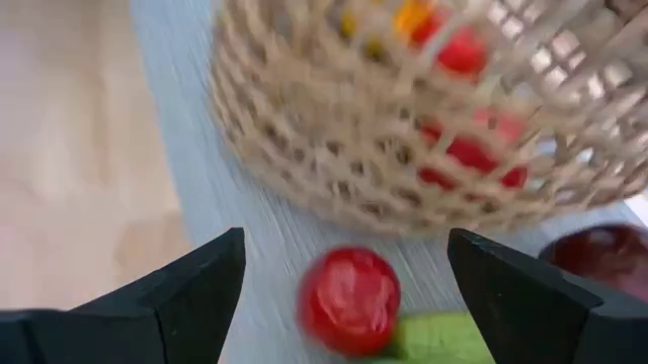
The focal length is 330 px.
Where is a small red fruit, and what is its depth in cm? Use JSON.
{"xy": [349, 299], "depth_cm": 17.0}
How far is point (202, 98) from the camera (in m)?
0.286
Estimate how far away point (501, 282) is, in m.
0.082
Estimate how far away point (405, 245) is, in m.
0.248
